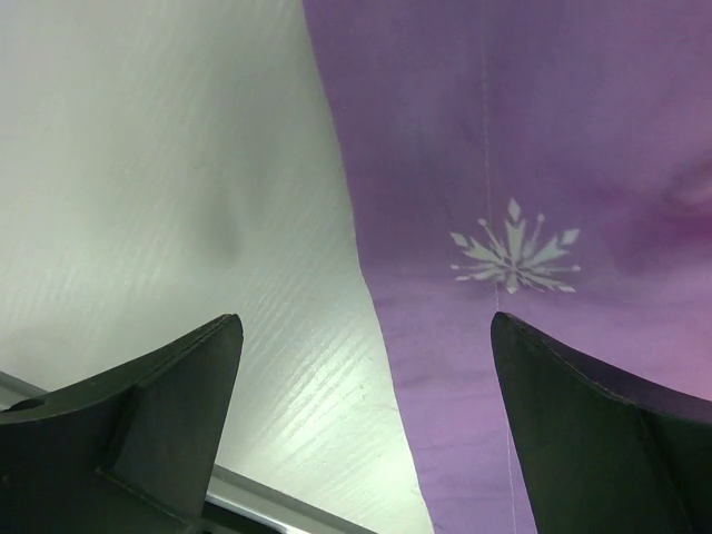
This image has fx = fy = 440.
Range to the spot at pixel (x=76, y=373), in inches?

8.3

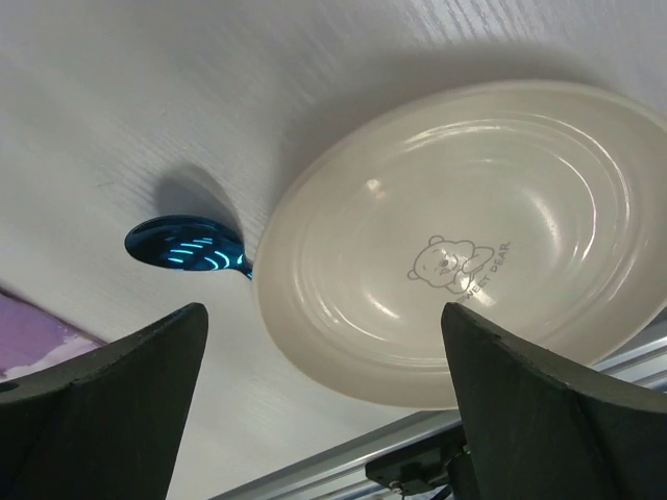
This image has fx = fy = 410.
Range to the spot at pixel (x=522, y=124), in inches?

6.1

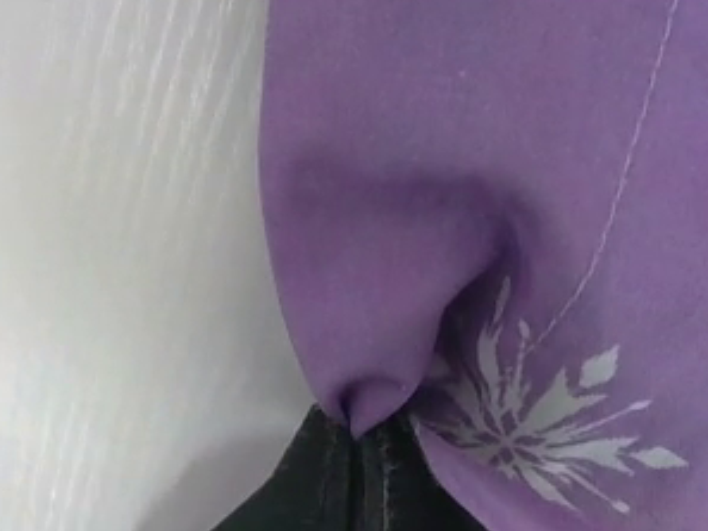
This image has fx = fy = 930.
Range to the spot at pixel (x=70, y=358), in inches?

6.0

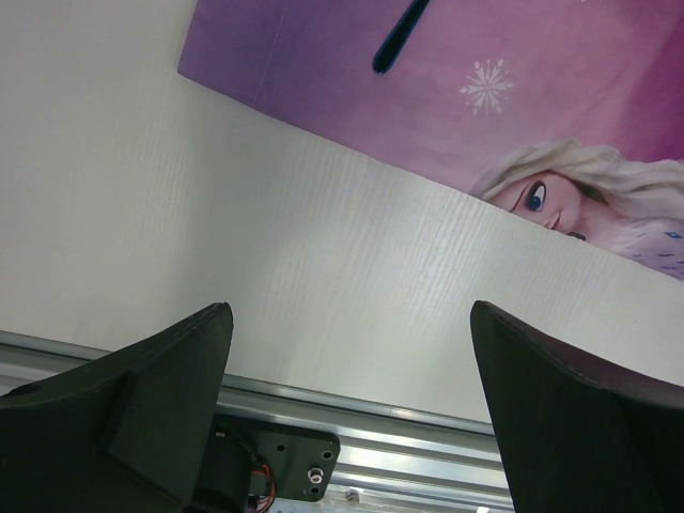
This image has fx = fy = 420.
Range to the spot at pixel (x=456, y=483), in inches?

15.0

